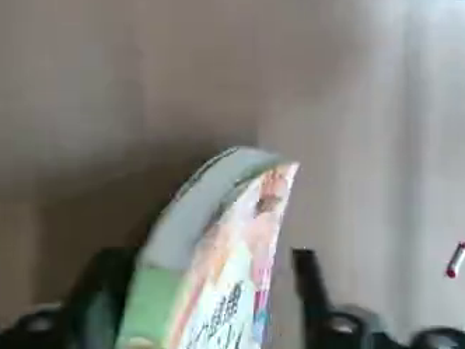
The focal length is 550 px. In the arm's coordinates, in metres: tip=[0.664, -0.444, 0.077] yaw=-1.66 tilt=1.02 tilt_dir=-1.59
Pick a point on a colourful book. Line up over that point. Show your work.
Colourful book: pixel (188, 345)
Going straight down, the gripper lands at: (190, 268)
Offset right in the picture ≈ -0.001 m
Offset up in the picture ≈ -0.023 m
Picture right, in the arm's axes = (cos(yaw), sin(yaw)) = (cos(-1.66), sin(-1.66)) = (-0.089, -0.996)
Picture up, in the arm's axes = (-sin(yaw), cos(yaw)) = (0.996, -0.089)
Move = offset right × picture right + offset up × picture up = -0.001 × (-0.089, -0.996) + (-0.023) × (0.996, -0.089) = (-0.023, 0.003) m
Target = tip + move = (0.664, -0.444) + (-0.023, 0.003) = (0.641, -0.441) m
Distance to move = √((-0.023)² + 0.003²) = 0.023 m
Lined up already (within 0.02 m)? 0.023 ≥ 0.02, so no
